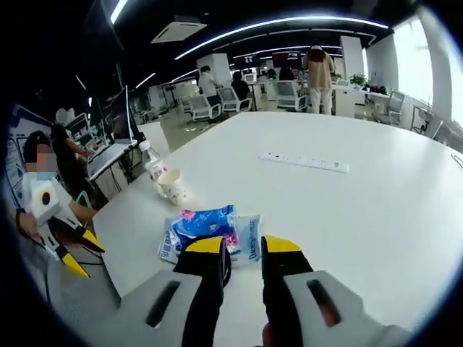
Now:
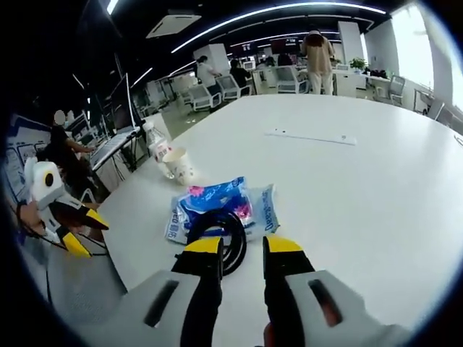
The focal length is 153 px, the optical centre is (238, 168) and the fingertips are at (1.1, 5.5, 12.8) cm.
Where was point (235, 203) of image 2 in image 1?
[223, 231]
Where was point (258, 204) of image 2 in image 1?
[245, 232]
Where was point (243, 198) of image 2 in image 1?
[230, 228]
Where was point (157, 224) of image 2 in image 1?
[151, 241]
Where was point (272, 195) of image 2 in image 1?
[258, 226]
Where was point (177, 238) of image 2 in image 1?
[169, 258]
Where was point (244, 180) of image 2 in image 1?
[233, 208]
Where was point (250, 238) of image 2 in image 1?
[235, 265]
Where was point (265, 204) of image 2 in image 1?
[251, 233]
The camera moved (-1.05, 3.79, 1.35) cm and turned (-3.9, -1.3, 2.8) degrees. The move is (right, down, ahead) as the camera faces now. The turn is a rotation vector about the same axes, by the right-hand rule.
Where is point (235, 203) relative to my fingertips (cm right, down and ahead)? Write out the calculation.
Same point in image 1: (223, 231)
Lens distortion: too large to triangulate
Depth by eye ≈ 25.0 cm
Right of the camera = (x - centre x) · depth / focal length = (235 - 238) · 25.0 / 153 = -0.5 cm
Down from the camera = (y - centre y) · depth / focal length = (203 - 168) · 25.0 / 153 = 5.7 cm
Offset = (right, down, depth) - fingertips = (-0.5, 5.7, 25.0) - (1.1, 5.5, 12.8) = (-1.6, 0.2, 12.2) cm
If I closed now, would that point be between the fingertips? no
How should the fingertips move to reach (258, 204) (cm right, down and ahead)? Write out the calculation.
Same point in image 1: (245, 232)
Lens distortion: too large to triangulate
Depth by eye ≈ 25.9 cm
Right of the camera ≈ 3.5 cm
Down from the camera ≈ 6.2 cm
Offset = (right, down, depth) - fingertips = (3.5, 6.2, 25.9) - (1.1, 5.5, 12.8) = (2.4, 0.7, 13.1) cm
If I closed now, would that point be between the fingertips? no
